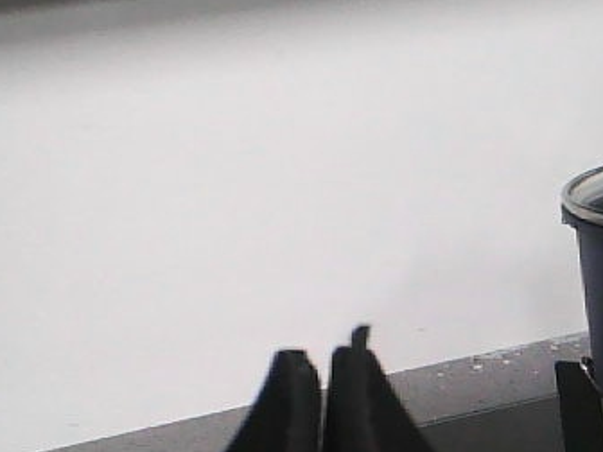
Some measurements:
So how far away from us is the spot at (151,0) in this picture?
It's 55.0 centimetres away.
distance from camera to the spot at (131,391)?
Somewhere near 58.6 centimetres.
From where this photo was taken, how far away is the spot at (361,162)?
Approximately 58.8 centimetres.
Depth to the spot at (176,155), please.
It's roughly 56.6 centimetres from the lens.
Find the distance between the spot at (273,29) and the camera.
That's 56.5 centimetres.
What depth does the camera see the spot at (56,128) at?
Its depth is about 55.0 centimetres.
